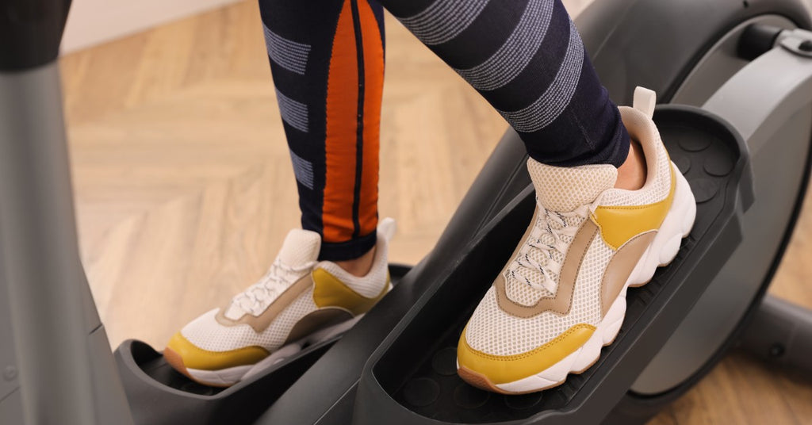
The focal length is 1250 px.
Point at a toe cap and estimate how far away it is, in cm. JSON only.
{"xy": [520, 361], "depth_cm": 95.1}
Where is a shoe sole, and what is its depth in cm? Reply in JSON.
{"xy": [618, 308], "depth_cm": 98.7}
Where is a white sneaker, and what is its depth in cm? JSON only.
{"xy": [576, 266], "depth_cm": 97.5}
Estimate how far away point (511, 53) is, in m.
0.872
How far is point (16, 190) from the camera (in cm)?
74.8
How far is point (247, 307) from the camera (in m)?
1.170
